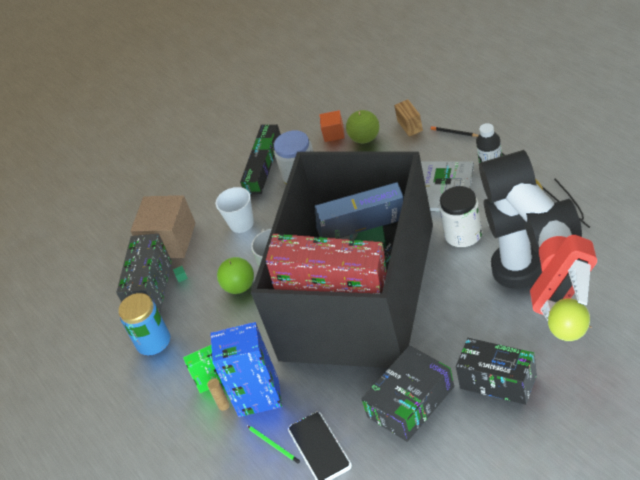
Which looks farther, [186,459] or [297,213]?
[297,213]

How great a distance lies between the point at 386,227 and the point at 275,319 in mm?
413

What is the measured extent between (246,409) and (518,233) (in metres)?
0.626

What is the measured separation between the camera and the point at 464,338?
210.1 cm

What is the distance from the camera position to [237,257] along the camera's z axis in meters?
2.288

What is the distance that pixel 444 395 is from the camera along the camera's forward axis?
201.0 cm

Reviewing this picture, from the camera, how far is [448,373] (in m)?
1.987

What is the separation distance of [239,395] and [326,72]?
103.9 centimetres

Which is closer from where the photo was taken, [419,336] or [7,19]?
[419,336]

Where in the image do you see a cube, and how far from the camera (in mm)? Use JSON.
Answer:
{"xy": [332, 126], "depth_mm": 2542}

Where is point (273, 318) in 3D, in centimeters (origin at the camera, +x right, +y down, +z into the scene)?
(-8.9, 15.0, 204.9)

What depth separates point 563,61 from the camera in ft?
8.515

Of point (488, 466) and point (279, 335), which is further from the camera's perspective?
point (279, 335)

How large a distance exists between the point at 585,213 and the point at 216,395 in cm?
85.8

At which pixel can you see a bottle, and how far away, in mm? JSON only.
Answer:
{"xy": [488, 143], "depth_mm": 2330}

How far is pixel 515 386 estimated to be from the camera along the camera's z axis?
6.361 ft

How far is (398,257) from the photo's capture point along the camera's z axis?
6.596 ft

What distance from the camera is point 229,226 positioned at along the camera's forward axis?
242.8 centimetres

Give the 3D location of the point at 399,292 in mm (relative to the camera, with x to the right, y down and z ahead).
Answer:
(150, 99, 2025)
